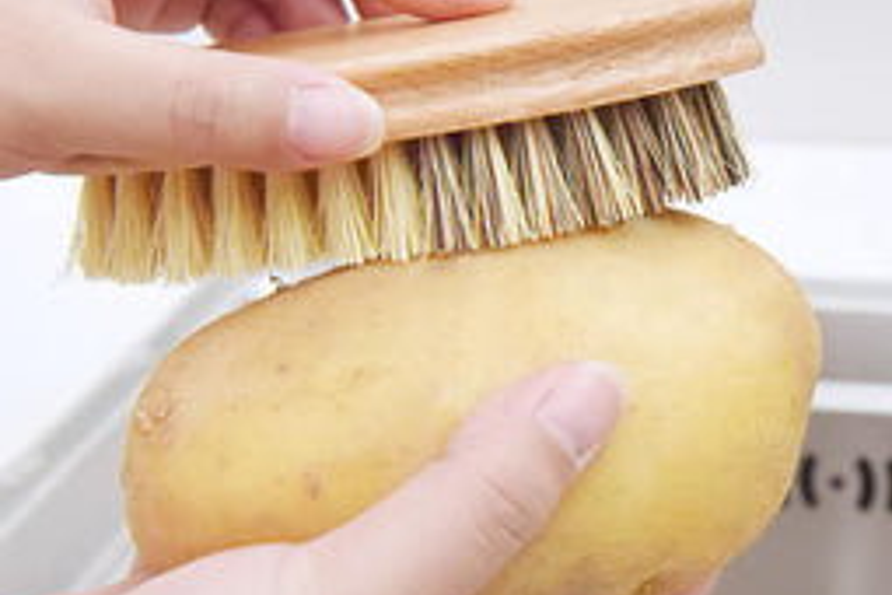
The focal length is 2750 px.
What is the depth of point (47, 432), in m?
0.671
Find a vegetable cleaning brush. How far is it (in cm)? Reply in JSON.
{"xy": [459, 141], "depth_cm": 49.2}
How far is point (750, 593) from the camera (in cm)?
71.1
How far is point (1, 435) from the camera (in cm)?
67.2
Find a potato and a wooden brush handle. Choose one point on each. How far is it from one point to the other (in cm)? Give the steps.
Potato: at (459, 341), depth ≈ 48.7 cm
Wooden brush handle: at (536, 57), depth ≈ 47.0 cm
Offset in the image plane ≈ 5.1 cm
Depth offset = 48.7 - 47.0 = 1.7 cm
Total distance = √(offset in the image plane² + depth offset²) = √(5.1² + 1.7²) = 5.4 cm
